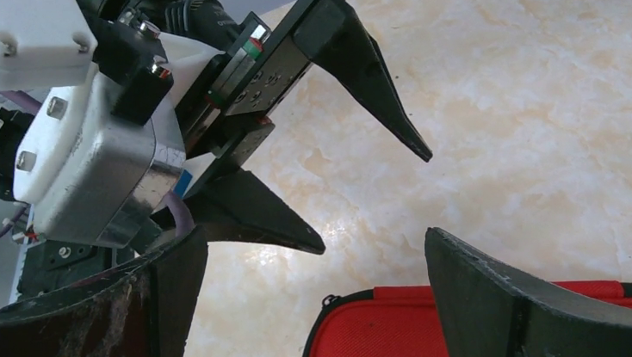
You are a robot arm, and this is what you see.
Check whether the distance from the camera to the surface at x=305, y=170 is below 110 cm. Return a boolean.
true
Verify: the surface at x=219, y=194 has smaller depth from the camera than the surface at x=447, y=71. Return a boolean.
true
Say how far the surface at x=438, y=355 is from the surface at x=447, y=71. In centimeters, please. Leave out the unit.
34.6
